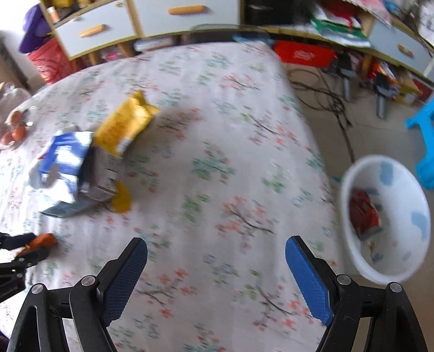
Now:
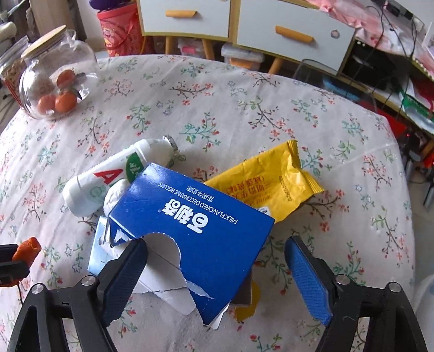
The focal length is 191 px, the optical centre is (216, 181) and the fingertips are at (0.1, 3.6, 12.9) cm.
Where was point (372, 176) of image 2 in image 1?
[232, 88]
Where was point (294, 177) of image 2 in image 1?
[139, 111]
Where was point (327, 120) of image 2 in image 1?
[189, 65]
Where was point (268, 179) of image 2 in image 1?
[125, 119]
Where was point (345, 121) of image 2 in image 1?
[208, 59]
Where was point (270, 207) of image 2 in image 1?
[127, 135]
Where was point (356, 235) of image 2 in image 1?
[214, 134]
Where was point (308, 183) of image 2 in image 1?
[148, 110]
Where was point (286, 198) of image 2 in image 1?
[135, 125]
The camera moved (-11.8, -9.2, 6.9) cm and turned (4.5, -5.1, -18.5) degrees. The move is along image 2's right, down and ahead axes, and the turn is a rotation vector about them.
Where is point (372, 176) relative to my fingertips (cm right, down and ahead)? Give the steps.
Match in image 1: (232, 88)
Lens distortion: too large to triangulate
Estimated depth ≈ 19.3 cm
Right of the camera ≈ 20.8 cm
Down from the camera ≈ -0.6 cm
From the fingertips = (right, down, depth) - fingertips = (20.8, -0.6, 19.3) - (0.1, 3.6, 12.9) = (20.7, -4.2, 6.4) cm
Between the fingers? no
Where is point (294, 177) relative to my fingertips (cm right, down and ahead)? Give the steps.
Match in image 1: (139, 111)
Lens distortion: too large to triangulate
Estimated depth ≈ 15.4 cm
Right of the camera ≈ 6.6 cm
Down from the camera ≈ -0.3 cm
From the fingertips = (right, down, depth) - fingertips = (6.6, -0.3, 15.4) - (0.1, 3.6, 12.9) = (6.5, -3.9, 2.5) cm
Between the fingers? no
